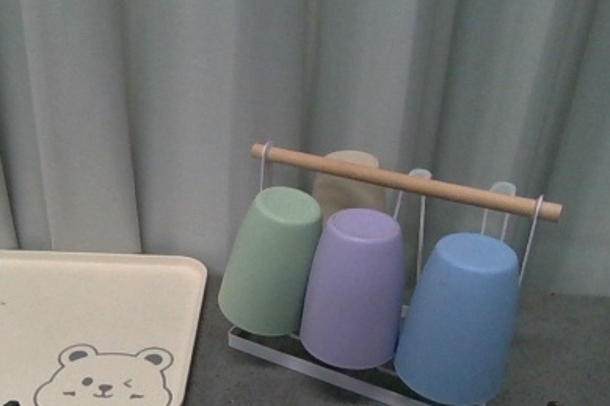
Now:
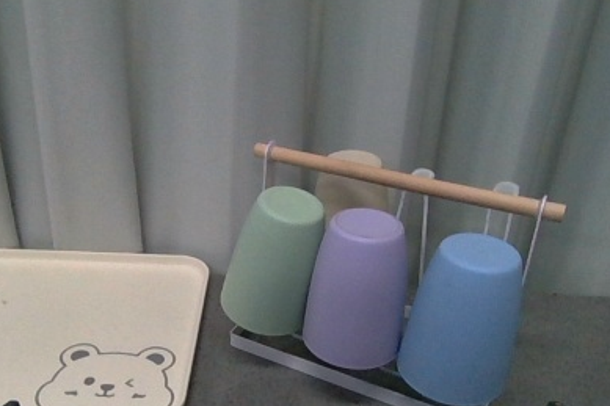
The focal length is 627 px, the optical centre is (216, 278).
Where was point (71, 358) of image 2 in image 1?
[69, 358]
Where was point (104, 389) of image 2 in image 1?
[102, 390]
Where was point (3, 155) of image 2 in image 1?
[2, 157]
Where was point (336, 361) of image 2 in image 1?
[333, 361]
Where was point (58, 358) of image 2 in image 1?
[57, 358]
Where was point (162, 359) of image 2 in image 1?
[160, 360]
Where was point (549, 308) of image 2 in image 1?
[547, 307]
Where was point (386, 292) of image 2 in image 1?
[383, 292]
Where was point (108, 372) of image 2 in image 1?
[107, 372]
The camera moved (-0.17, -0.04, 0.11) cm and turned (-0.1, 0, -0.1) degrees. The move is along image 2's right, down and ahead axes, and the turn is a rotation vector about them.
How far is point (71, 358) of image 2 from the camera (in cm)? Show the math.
Same point in image 1: (69, 358)
Lens distortion: small
Corrected for the turn = (69, 358) rotated by (0.1, 0, 0.1) degrees = (69, 357)
Shift in x = 69 - 71 = -2 px, too small to triangulate
Depth by eye ≈ 57.4 cm
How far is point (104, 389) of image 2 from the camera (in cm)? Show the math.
Same point in image 1: (102, 390)
Lens distortion: small
Corrected for the turn = (102, 390) rotated by (0.1, 0, 0.1) degrees = (102, 389)
Shift in x = 102 - 104 = -2 px, too small to triangulate
Depth by eye ≈ 53.4 cm
